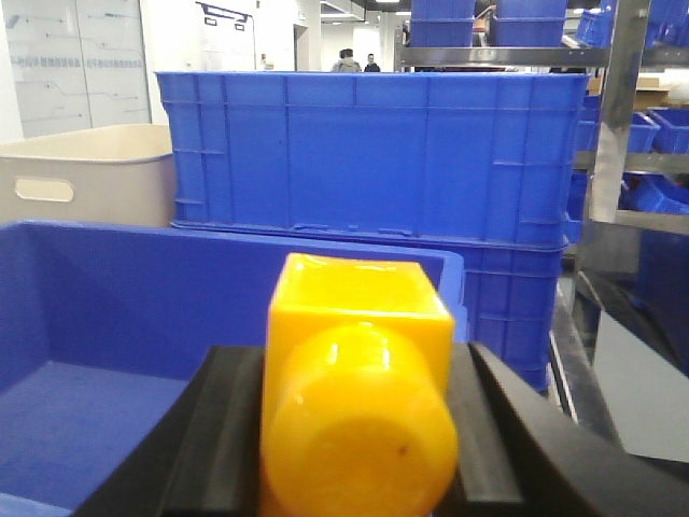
(1) Work out how far the spot at [533, 172] is from the camera's viewpoint. Measure in inches. Return JSON.
Solution: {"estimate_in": 19.9}
(2) I want the one farther from the camera, the spot at [29, 199] or the spot at [429, 437]. Return JSON.
Solution: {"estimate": "spot at [29, 199]"}
(3) What's the z-distance of the spot at [155, 140] from the camera in inches? Return JSON.
Solution: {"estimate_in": 37.9}
(4) Does the spot at [97, 255] fall at a range of less than 30 inches from the camera? Return JSON.
Solution: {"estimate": true}
(5) Is the spot at [65, 172] less than 9 inches out from the lens? Return JSON.
Solution: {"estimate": false}
(6) From this vantage point, how far off is the spot at [198, 307] in inches? Return JSON.
Solution: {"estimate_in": 21.7}
